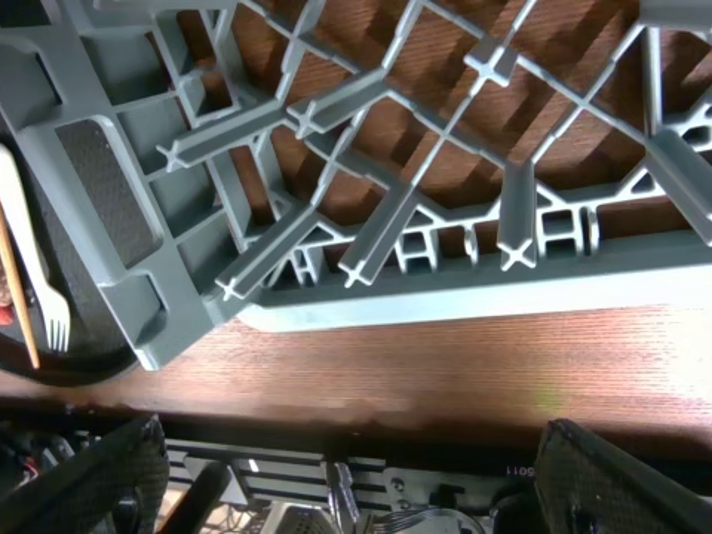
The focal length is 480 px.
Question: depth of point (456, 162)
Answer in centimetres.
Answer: Estimated at 22.9 centimetres.

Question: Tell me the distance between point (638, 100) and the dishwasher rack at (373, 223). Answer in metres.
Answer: I'd say 0.119 metres.

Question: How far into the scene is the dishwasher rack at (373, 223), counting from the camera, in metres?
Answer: 0.190 metres.

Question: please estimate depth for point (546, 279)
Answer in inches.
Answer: 8.4 inches or so.

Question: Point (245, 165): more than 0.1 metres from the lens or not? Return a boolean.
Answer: True

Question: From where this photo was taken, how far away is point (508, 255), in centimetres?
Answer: The camera is 14.7 centimetres from point (508, 255).

